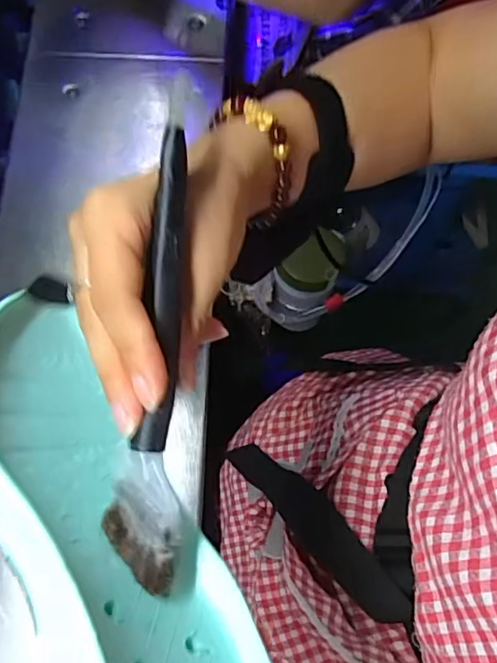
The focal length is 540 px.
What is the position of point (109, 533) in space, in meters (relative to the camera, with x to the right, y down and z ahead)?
(-0.054, 0.080, 0.196)

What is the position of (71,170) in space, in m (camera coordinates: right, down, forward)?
(-0.199, -0.166, 0.636)

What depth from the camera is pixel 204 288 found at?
22.6 centimetres

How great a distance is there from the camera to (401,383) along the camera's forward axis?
16.89 inches

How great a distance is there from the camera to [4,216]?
59.9cm

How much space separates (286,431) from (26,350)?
29.8 cm

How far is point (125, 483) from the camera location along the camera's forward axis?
0.207 metres

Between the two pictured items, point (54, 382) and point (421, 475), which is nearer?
point (54, 382)

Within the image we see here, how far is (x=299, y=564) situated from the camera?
352 millimetres

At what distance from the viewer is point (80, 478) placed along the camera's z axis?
0.706 ft

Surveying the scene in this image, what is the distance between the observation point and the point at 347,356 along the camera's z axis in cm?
61.9

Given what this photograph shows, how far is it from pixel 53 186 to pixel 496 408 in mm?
535

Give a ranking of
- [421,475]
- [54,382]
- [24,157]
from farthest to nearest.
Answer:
[24,157], [421,475], [54,382]

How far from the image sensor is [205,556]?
20.3 cm

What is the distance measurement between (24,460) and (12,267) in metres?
0.423

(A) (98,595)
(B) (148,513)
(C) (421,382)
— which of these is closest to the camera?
(A) (98,595)

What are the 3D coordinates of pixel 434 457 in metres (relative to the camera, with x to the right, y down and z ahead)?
(0.103, 0.075, 0.303)

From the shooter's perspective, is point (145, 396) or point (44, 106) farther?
point (44, 106)

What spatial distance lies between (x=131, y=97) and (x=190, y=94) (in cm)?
7.2

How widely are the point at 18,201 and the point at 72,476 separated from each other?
0.471 metres

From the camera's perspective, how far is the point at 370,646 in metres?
0.335

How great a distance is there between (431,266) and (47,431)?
120.4 centimetres

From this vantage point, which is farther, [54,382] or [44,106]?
[44,106]
